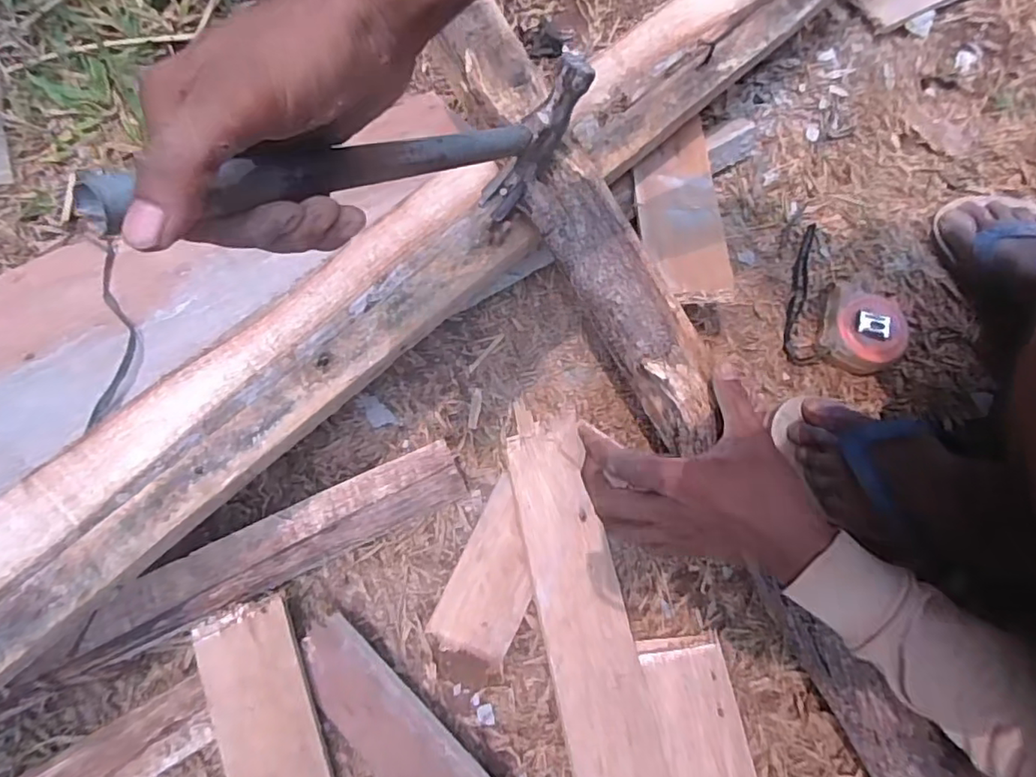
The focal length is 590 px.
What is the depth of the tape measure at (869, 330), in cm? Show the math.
Opposite edges: (820, 331), (910, 331)
True span ≈ 8.8 cm
Span in the image = 910 - 820 = 90 px
Depth = focal length × true span / span in the image = 590 × 8.8 / 90 = 57.7 cm
